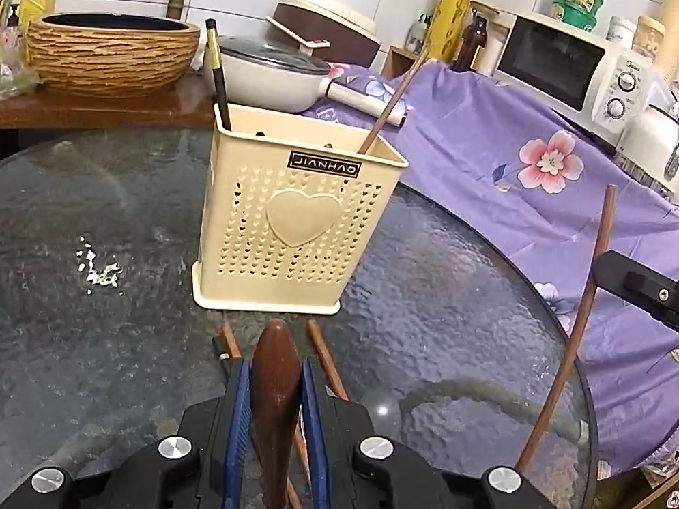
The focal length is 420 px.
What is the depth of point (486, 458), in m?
0.28
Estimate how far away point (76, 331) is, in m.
0.29
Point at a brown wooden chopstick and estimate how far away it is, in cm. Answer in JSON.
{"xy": [296, 507], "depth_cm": 21.2}
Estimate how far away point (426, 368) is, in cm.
35.4
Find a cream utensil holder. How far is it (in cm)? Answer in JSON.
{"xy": [292, 206], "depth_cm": 30.1}
